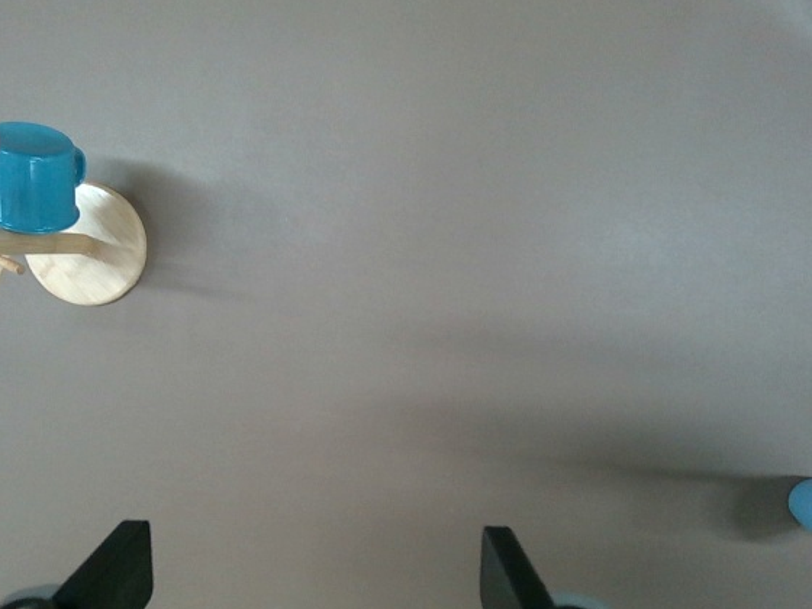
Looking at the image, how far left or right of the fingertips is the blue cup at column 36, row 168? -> Just about 0.242 meters to the left.
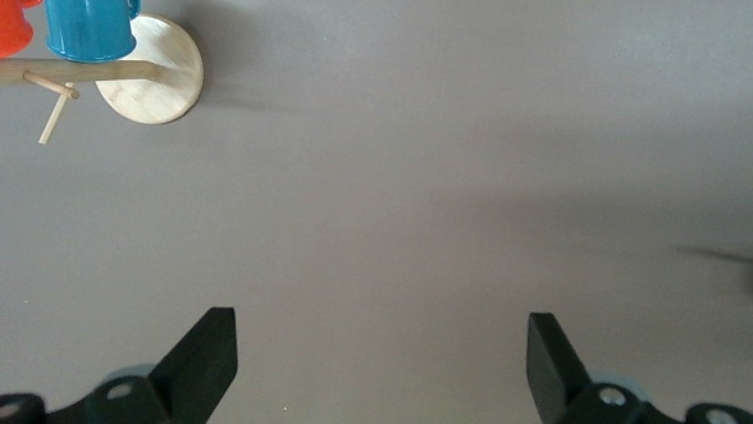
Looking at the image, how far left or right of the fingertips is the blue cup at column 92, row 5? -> Just about 0.278 meters to the left.
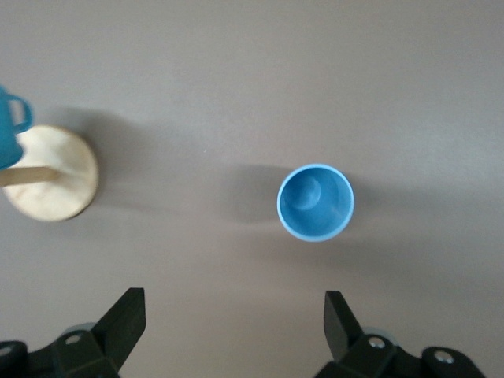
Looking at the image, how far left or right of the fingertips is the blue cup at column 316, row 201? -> Just about 0.094 meters to the right.
